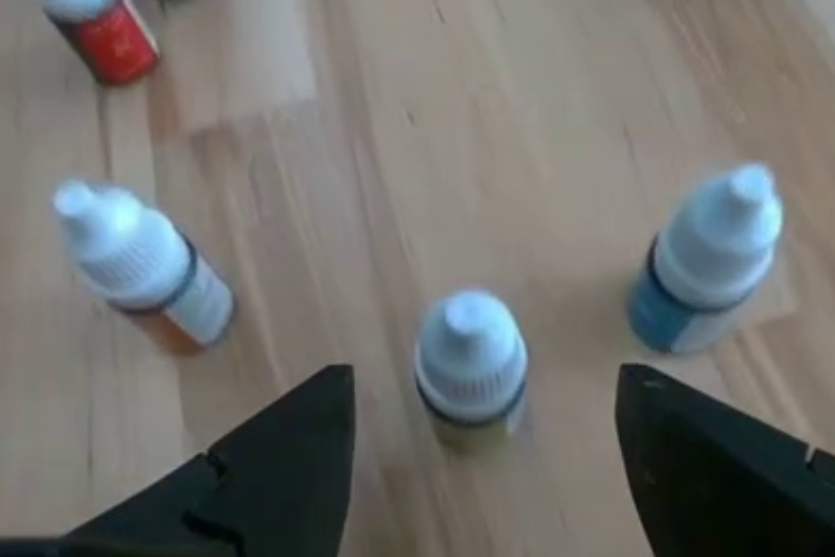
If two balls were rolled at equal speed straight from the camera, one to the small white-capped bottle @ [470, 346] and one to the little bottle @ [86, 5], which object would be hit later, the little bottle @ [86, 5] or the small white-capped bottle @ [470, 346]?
The little bottle
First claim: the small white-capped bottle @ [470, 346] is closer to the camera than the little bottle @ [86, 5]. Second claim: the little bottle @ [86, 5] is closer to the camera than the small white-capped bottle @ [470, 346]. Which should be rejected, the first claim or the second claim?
The second claim
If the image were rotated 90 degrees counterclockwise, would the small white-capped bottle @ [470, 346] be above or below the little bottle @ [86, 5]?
Above
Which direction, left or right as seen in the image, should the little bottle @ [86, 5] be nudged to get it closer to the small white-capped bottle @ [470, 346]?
Right
